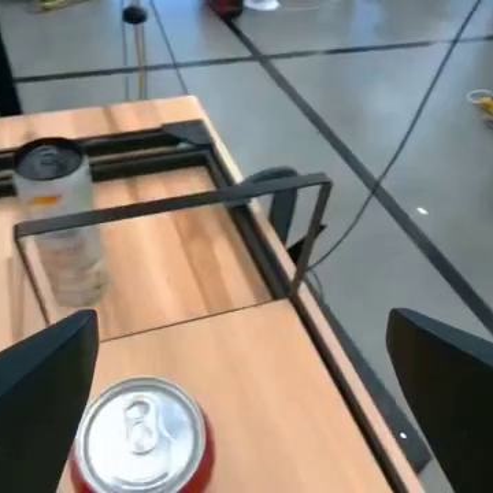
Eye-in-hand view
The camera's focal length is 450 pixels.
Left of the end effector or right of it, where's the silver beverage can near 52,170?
That's left.
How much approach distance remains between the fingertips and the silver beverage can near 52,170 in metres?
Still 0.234 metres.
